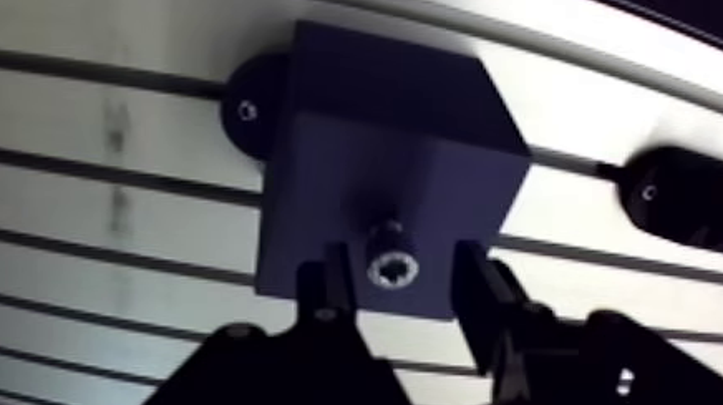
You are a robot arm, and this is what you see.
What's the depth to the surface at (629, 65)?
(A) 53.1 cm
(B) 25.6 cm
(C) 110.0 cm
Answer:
B
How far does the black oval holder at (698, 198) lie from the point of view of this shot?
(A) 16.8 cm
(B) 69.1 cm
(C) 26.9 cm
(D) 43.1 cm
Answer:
C
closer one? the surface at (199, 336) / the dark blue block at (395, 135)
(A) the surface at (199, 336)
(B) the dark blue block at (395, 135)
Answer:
B
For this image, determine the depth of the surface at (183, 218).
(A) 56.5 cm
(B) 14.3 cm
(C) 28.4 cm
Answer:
C
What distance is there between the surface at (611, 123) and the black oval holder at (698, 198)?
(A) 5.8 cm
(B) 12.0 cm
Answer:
A
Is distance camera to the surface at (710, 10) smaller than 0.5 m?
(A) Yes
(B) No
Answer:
A
